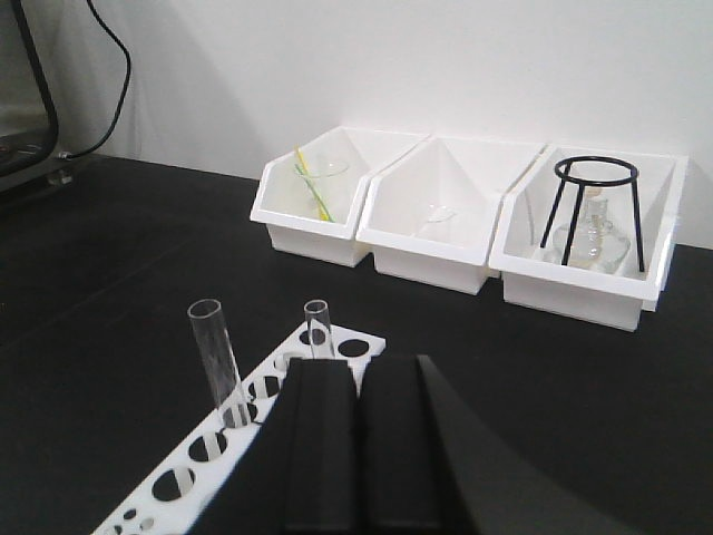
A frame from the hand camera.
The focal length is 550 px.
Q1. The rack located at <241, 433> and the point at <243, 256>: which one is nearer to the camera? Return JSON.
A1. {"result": "rack located at <241, 433>"}

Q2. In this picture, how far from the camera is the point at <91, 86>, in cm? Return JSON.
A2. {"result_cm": 109.3}

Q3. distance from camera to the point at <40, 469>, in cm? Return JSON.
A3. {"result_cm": 45.8}

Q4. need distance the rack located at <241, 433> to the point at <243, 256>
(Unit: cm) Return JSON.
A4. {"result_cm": 44.5}

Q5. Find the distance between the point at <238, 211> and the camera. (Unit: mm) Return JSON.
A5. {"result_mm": 920}

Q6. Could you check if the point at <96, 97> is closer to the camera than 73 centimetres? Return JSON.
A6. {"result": false}

